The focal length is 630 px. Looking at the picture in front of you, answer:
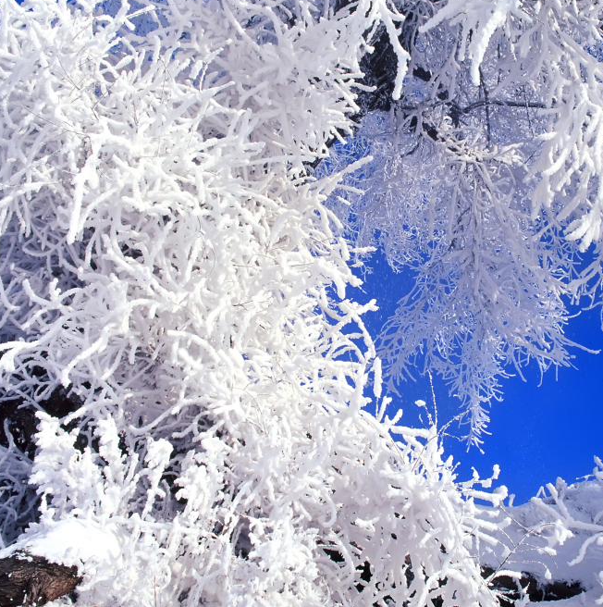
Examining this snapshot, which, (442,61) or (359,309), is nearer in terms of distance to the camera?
(359,309)

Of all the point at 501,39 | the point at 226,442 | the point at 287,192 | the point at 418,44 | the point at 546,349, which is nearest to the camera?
the point at 226,442

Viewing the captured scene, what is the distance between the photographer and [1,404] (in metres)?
4.02

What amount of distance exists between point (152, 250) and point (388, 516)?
1936 mm

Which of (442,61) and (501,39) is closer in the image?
(501,39)

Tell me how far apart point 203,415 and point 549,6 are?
347cm

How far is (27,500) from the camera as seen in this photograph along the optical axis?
401 cm

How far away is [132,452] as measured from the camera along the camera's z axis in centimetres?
342

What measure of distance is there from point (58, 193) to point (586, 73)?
352 cm

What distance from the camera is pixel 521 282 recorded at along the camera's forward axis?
8.47 m

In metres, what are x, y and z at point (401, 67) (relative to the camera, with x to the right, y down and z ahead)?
(0.58, -1.37, 3.60)

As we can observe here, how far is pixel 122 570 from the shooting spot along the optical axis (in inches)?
111

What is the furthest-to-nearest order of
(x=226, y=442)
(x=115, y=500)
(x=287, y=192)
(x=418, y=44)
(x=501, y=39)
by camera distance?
(x=418, y=44) → (x=501, y=39) → (x=287, y=192) → (x=226, y=442) → (x=115, y=500)

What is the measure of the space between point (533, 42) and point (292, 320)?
300 cm

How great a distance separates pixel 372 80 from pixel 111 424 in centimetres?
512

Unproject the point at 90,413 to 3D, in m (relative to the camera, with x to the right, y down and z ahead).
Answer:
(-1.20, 0.62, 3.76)

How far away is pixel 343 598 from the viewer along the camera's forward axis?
3.24 m

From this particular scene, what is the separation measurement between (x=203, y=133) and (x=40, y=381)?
2013 millimetres

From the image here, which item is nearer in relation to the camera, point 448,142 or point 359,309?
point 359,309

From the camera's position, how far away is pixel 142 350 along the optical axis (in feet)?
12.7

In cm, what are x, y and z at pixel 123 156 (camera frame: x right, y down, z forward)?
(-99, -83, 362)

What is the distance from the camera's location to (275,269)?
3796 millimetres

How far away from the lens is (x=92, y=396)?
3653mm
